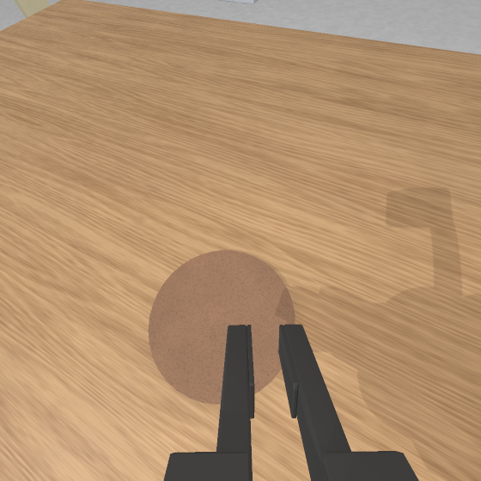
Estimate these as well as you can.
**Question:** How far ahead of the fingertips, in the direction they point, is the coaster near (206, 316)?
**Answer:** ~5 centimeters

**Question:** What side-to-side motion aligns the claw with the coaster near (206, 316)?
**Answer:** left: 4 centimeters

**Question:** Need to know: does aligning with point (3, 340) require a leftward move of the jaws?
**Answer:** yes

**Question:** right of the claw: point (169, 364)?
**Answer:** no

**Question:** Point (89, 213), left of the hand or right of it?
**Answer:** left

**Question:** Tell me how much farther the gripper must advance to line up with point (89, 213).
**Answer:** ~13 centimeters

